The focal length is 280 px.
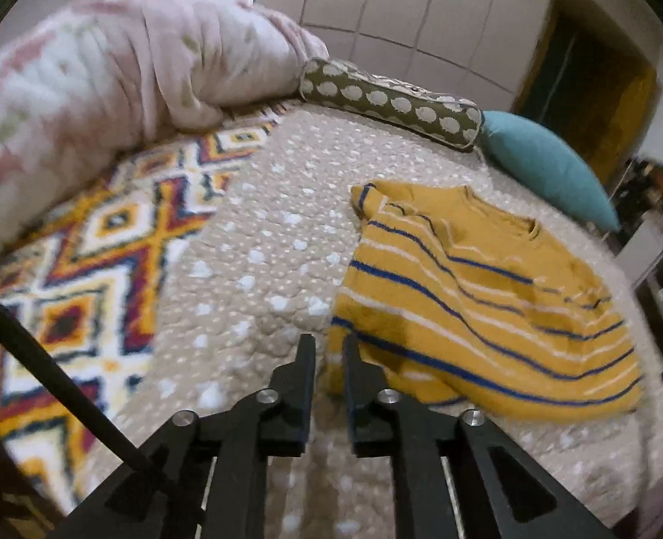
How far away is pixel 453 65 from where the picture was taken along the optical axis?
1.44 m

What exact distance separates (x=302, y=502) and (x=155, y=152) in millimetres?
418

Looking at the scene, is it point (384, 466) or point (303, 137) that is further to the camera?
point (303, 137)

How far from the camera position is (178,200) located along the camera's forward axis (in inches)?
9.48

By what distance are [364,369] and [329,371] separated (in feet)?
0.17

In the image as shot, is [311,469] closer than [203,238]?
Yes

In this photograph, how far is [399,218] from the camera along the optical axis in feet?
0.69

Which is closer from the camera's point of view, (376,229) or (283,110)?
(376,229)

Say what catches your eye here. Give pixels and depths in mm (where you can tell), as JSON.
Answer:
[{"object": "colourful patterned blanket", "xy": [91, 276]}, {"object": "spotted bolster", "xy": [391, 100], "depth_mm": 474}, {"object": "beige dotted quilt", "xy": [261, 257], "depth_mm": 212}, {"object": "pink floral duvet", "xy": [87, 86]}, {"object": "teal cushion", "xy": [547, 168], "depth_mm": 424}]

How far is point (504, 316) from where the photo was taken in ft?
0.60

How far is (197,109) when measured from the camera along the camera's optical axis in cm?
31.3

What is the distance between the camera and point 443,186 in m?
0.39

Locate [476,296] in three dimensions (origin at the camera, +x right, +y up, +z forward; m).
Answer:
(0.118, -0.022, 0.201)

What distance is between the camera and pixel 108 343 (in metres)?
0.14

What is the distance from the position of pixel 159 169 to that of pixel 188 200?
0.09 meters

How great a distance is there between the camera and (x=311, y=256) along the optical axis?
225 mm

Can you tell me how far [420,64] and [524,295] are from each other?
80.66 inches

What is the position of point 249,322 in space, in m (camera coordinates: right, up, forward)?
(-0.054, -0.035, 0.174)
